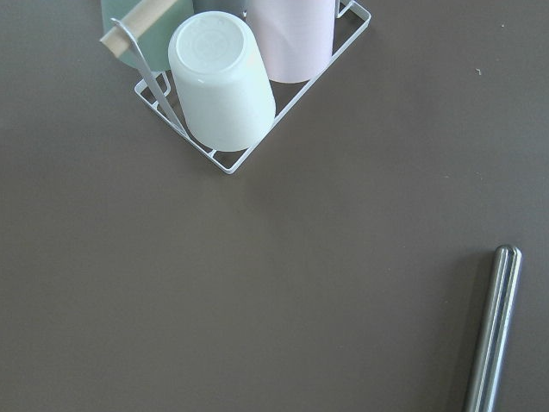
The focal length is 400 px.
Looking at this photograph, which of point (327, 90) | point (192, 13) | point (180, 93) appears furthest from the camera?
point (327, 90)

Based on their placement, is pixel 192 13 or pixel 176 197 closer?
pixel 192 13

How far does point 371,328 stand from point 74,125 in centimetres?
36.6

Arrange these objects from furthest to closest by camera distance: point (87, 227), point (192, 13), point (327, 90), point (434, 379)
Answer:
point (327, 90), point (87, 227), point (434, 379), point (192, 13)

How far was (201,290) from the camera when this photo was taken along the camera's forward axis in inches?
15.38

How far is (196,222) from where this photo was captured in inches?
15.84

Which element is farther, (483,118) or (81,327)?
(483,118)

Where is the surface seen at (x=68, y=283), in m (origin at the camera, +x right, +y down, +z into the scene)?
(-0.202, 0.076, 0.391)

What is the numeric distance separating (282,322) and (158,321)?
0.119 metres

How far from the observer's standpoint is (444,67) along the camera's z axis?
43.3 cm

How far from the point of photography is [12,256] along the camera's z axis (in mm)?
396

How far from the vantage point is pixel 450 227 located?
402 millimetres

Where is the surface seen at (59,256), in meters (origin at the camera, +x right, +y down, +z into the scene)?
(-0.212, 0.050, 0.396)

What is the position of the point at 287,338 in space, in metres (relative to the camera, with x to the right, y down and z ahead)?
(0.012, 0.127, 0.383)

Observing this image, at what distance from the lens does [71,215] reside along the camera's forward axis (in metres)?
0.404

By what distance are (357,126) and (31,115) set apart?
0.343 metres

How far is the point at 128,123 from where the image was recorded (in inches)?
16.57

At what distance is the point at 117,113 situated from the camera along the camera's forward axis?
16.65 inches

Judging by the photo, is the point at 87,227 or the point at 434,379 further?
the point at 87,227

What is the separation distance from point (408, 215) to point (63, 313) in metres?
0.352

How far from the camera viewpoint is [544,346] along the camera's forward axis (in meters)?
0.383

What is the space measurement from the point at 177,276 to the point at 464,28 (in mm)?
405

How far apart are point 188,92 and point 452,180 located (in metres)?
0.284
